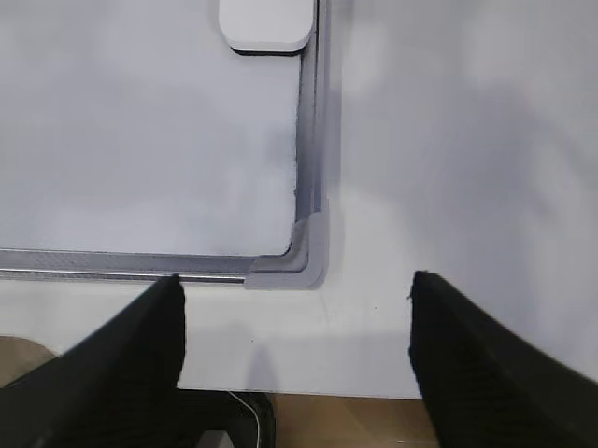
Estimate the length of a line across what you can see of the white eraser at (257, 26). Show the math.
Actual size: about 6.3 cm
Endpoints: (220, 26), (313, 26)
Apparent size = 313 - 220 = 93 px
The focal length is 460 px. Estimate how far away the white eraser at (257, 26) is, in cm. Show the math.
Distance from the camera = focal length * actual size / apparent size = 460 * 6.3 / 93 = 31.2 cm
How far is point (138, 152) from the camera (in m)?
0.312
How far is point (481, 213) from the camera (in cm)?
30.8
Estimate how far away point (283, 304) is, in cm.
29.3
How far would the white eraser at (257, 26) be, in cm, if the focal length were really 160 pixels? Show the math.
Distance from the camera = focal length * actual size / apparent size = 160 * 6.3 / 93 = 10.8 cm
